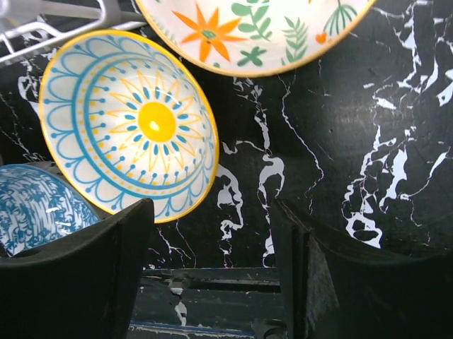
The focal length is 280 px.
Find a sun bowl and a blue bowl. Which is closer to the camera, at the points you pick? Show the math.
Sun bowl: pixel (127, 123), depth ≈ 21.5 cm
Blue bowl: pixel (31, 212), depth ≈ 26.2 cm
Depths: 21.5 < 26.2
Closer: sun bowl
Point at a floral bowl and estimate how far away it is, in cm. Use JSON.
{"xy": [255, 29], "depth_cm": 16.2}
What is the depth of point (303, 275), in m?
0.094
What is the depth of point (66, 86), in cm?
17.5
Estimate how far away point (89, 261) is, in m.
0.076
